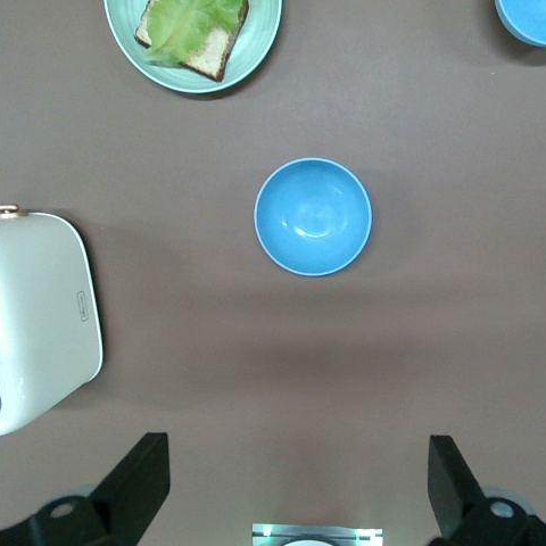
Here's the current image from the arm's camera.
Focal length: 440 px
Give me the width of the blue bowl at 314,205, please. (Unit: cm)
13.5 centimetres

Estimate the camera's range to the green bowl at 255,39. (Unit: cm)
50.3 centimetres

